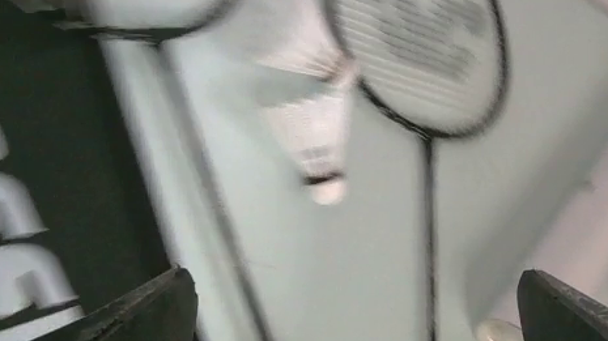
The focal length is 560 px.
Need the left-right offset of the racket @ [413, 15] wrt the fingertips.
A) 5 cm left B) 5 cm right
B
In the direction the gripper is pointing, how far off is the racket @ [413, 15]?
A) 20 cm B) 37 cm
B
